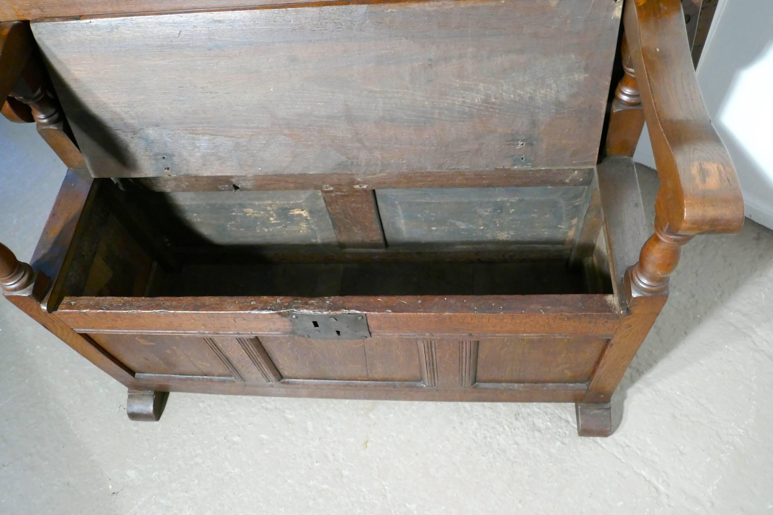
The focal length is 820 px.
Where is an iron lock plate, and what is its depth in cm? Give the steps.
Location: (328, 326)
Edge pixels: (290, 323), (367, 328)
Apparent size = √((367 − 290)² + (328 − 323)²) = 77 px
Actual size ≈ 12.3 cm
Distance from the camera = focal length × actual size / apparent size = 820 × 12.3 / 77 = 131.0 cm
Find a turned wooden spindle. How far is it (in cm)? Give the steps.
Location: (624, 111)
Edge pixels: (621, 154), (624, 39)
Apparent size = √((624 − 621)² + (154 − 39)²) = 115 px
Actual size ≈ 18.3 cm
Distance from the camera = focal length × actual size / apparent size = 820 × 18.3 / 115 = 130.5 cm
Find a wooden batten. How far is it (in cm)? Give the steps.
Location: (375, 310)
Edge pixels: (54, 314), (618, 318)
Apparent size = √((618 − 54)² + (318 − 314)²) = 564 px
Actual size ≈ 88.5 cm
Distance from the camera = focal length × actual size / apparent size = 820 × 88.5 / 564 = 128.7 cm
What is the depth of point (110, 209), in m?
1.510
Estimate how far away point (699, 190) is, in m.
1.006
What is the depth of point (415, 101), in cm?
129.1
